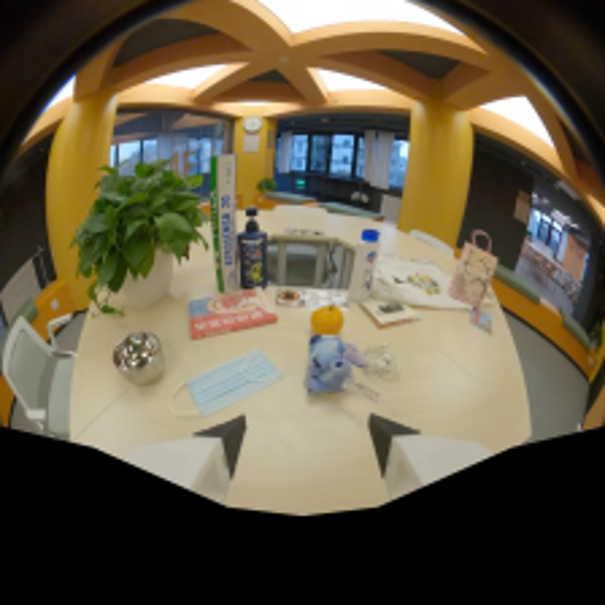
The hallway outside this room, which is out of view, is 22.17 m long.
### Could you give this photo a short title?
Assorted items on a pale table

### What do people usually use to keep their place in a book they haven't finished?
A bookmark

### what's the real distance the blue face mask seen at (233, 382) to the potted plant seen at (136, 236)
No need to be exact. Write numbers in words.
fifteen inches

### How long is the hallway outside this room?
22.17 m

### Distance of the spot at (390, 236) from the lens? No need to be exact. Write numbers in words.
fifty-two inches

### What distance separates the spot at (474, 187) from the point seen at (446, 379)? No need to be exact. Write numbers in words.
one hundred thirty-two inches

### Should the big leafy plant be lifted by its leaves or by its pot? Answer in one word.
Pot

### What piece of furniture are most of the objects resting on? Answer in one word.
Table

